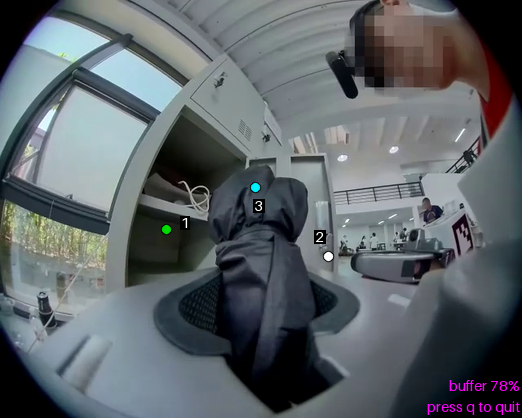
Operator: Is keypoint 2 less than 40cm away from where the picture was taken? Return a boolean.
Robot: true
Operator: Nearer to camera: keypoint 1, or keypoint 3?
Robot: keypoint 3
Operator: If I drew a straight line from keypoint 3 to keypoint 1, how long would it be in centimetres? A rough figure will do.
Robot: 56cm
